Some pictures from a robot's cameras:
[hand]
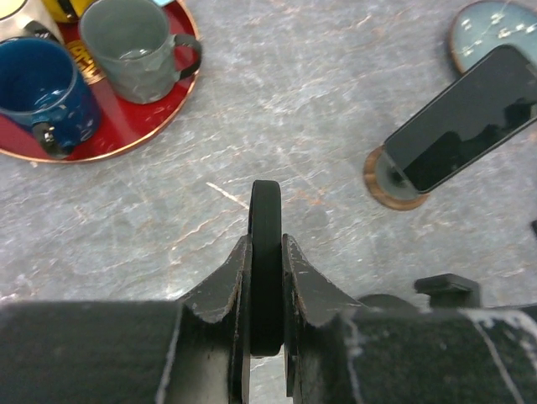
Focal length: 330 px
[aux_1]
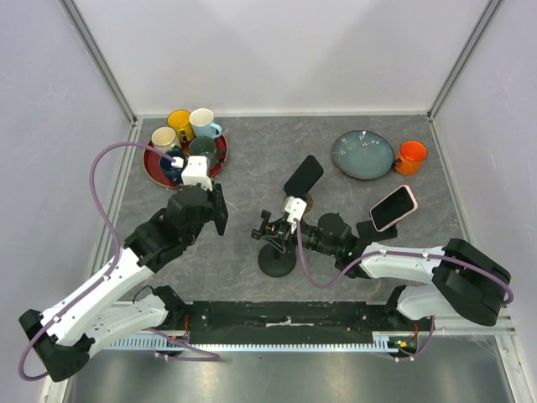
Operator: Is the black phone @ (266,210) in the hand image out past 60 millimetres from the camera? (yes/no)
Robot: Yes
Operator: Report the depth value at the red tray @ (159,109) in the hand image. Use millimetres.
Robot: 412
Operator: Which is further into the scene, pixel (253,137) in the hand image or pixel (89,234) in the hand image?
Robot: pixel (253,137) in the hand image
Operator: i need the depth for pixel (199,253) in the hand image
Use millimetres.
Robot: 373
